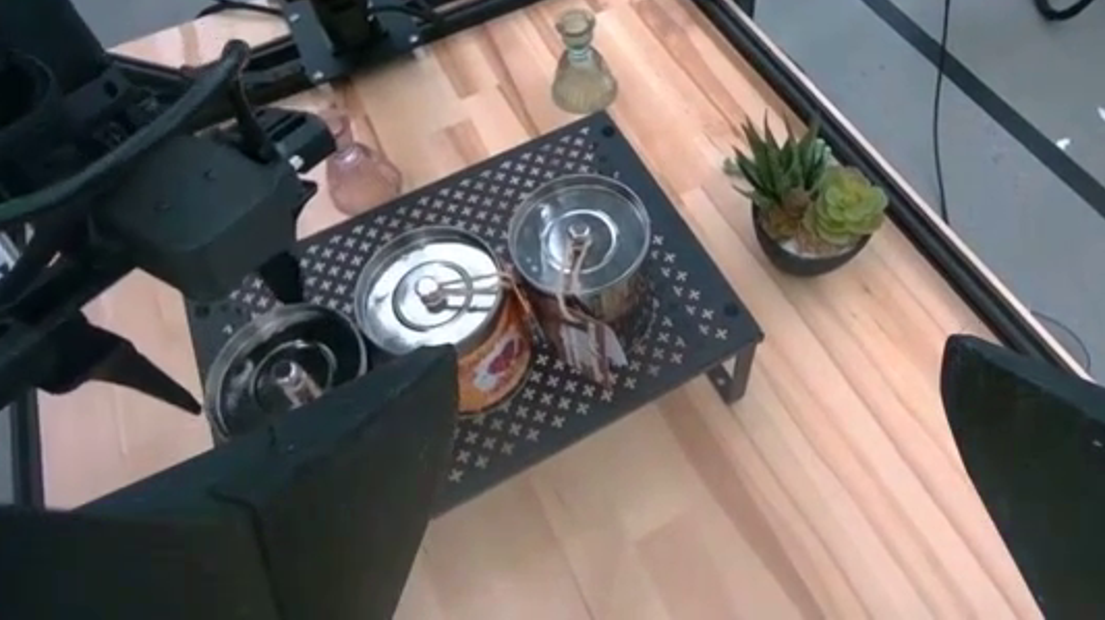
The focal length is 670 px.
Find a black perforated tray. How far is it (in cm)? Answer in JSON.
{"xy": [701, 336], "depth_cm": 42.1}
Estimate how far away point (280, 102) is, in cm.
72.5
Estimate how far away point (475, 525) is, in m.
0.495
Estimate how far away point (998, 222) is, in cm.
168.9
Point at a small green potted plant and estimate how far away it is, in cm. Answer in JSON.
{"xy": [817, 204], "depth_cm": 53.8}
